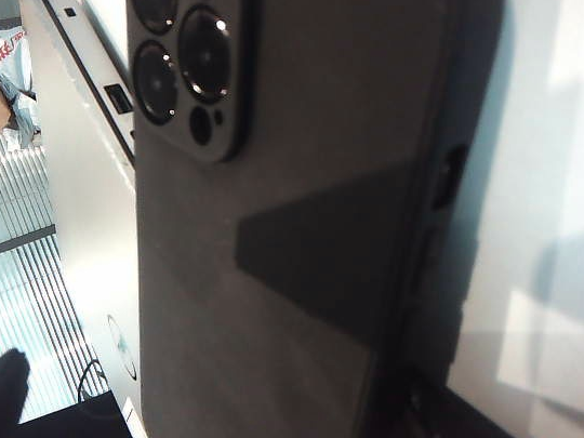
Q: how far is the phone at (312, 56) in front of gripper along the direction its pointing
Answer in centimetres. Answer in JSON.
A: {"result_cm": 1}
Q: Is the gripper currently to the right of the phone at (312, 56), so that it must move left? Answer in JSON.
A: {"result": false}
